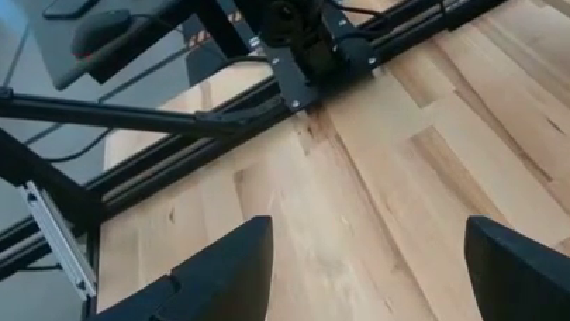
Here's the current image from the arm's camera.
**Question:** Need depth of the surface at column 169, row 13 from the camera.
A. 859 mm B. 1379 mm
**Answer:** A

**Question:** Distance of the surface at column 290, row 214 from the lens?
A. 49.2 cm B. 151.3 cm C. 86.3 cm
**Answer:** A

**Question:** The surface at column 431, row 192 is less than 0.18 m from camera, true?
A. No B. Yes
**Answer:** A

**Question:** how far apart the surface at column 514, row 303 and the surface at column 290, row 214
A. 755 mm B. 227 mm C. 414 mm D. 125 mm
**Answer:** C

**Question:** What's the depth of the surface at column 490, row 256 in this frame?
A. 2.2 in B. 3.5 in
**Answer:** B

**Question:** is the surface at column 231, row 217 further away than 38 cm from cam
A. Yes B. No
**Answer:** A

